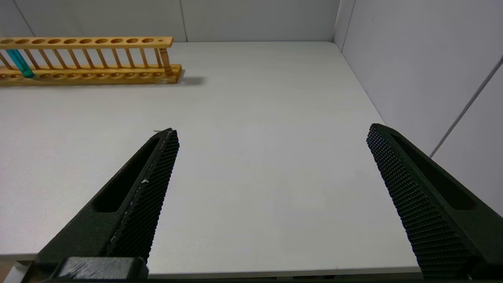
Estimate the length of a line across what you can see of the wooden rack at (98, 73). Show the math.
Physical size ≈ 9.4 cm
Opposite edges: (90, 37), (90, 84)
Size in pixels = 84 - 37 = 47 px
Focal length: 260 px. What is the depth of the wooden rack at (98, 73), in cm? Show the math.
Depth = focal length × physical size / size in pixels = 260 × 9.4 / 47 = 52.0 cm
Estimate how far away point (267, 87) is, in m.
0.567
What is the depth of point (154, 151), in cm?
10.0
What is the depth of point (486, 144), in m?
0.291
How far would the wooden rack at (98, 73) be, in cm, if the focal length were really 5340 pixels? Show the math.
Depth = focal length × physical size / size in pixels = 5340 × 9.4 / 47 = 1068.0 cm
